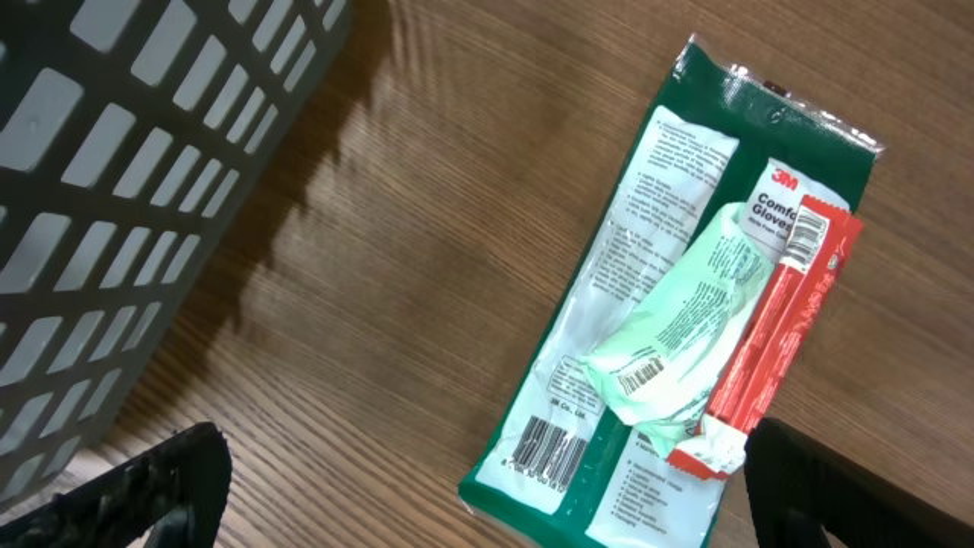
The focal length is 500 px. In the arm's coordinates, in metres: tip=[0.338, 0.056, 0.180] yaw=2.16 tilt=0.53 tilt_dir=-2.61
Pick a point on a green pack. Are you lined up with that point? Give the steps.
Green pack: at (569, 480)
Going straight down, the gripper lands at: (475, 358)
Error right in the picture ≈ 0.053 m
Error up in the picture ≈ -0.065 m
Picture right, in the arm's axes = (cos(yaw), sin(yaw)) = (cos(2.16), sin(2.16)) = (-0.556, 0.831)
Picture up, in the arm's axes = (-sin(yaw), cos(yaw)) = (-0.831, -0.556)
Move = error right × picture right + error up × picture up = 0.053 × (-0.556, 0.831) + (-0.065) × (-0.831, -0.556) = (0.025, 0.080) m
Target = tip + move = (0.338, 0.056) + (0.025, 0.080) = (0.363, 0.136) m
Length of the move = √(0.025² + 0.080²) = 0.084 m
Lined up (within 0.02 m)? 0.084 ≥ 0.02, so no
